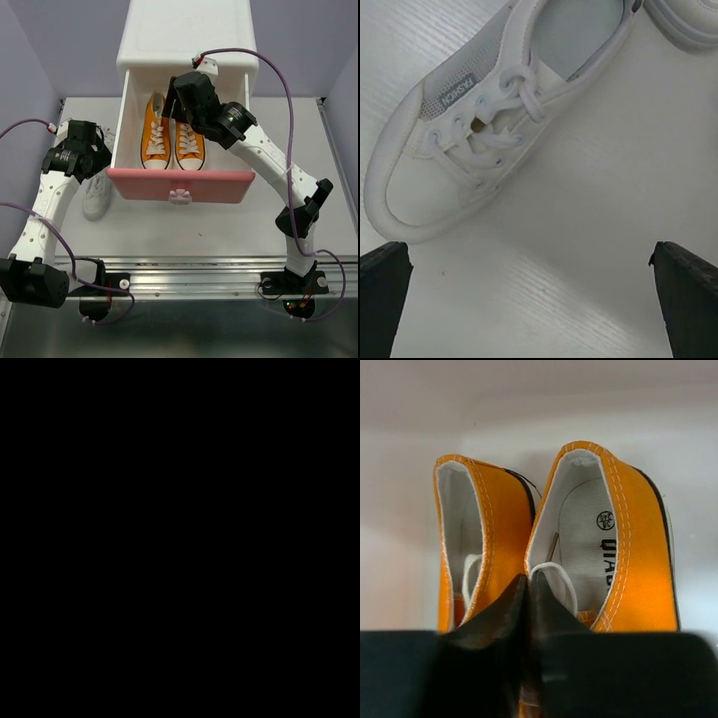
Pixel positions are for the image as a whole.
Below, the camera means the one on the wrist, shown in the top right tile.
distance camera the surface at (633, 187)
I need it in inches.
Its depth is about 14.0 inches.
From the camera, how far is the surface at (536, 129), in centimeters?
Depth: 26.4 centimeters.
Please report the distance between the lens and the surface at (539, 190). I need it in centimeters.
About 34.7 centimeters.
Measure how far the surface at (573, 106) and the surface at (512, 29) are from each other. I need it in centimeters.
approx 9.1 centimeters
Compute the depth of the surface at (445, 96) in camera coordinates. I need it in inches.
11.1 inches.
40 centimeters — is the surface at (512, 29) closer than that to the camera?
Yes.
